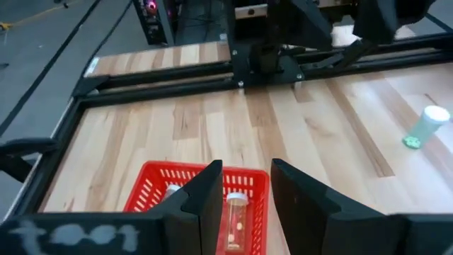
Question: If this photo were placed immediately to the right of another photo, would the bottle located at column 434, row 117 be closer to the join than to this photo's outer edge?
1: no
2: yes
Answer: 1

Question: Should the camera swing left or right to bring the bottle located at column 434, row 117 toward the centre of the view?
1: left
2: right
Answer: 2

